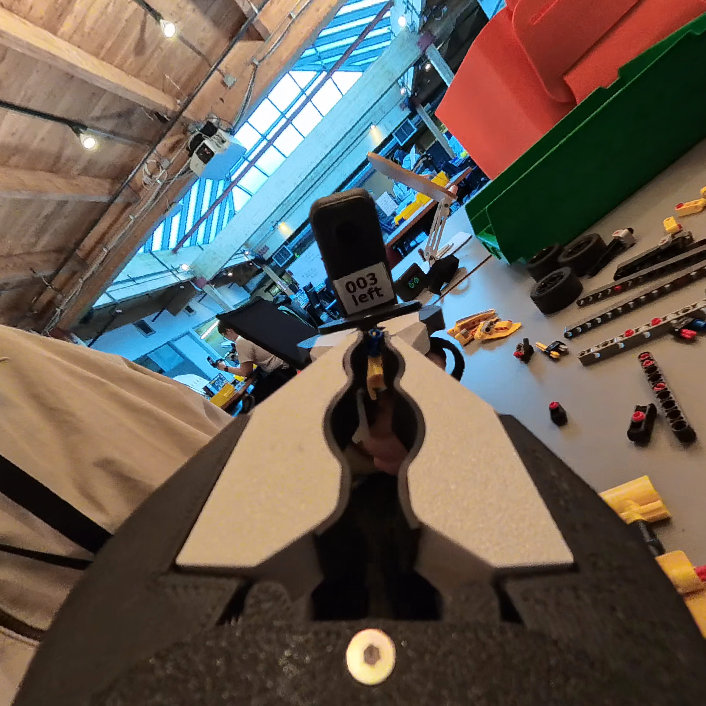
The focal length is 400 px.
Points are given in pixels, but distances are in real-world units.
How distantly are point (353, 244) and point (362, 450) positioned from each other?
0.494 feet

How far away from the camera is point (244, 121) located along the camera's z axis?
5081 millimetres

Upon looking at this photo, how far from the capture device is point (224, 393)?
3.492 meters

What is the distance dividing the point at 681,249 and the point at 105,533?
0.450 m

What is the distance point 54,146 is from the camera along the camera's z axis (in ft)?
13.456

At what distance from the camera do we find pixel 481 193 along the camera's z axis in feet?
2.154

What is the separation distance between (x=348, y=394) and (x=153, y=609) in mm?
59

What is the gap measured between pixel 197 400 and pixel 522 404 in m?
0.310

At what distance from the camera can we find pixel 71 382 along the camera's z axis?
1.089 ft

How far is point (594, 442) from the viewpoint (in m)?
0.218

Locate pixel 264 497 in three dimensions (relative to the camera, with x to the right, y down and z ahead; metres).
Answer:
(-0.016, 0.027, 0.074)

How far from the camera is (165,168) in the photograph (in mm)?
4893

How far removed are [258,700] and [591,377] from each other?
0.283 m

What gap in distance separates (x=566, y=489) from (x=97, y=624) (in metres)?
0.079

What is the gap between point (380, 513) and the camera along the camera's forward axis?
0.284 meters

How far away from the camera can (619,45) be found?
0.592 meters

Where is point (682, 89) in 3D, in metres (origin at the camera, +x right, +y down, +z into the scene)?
(0.345, -0.273, 0.416)

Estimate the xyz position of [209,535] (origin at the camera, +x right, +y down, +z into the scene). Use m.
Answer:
(-0.024, 0.031, 0.068)
